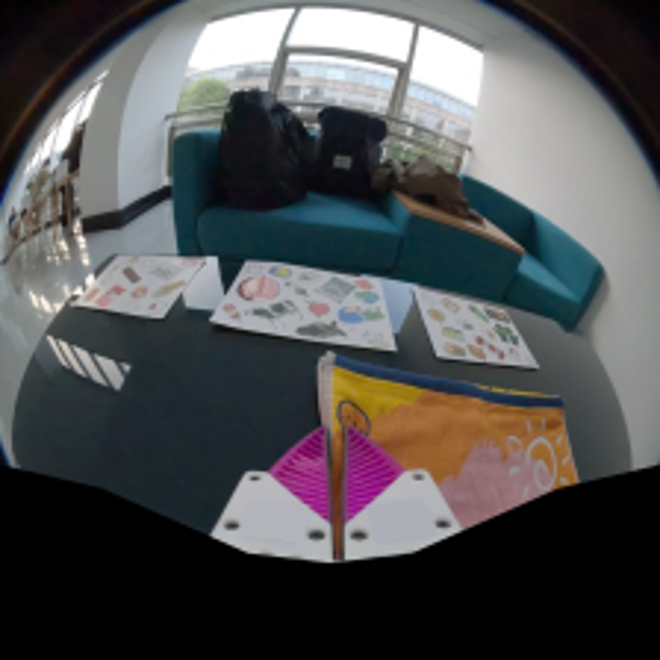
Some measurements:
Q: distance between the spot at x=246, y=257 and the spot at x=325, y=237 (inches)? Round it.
10 in
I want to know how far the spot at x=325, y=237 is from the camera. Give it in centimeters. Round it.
67 cm
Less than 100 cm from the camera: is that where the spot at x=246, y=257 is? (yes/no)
yes
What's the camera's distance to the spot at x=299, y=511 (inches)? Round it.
3 in
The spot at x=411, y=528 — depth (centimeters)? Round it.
6 cm
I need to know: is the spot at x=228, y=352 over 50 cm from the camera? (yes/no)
no
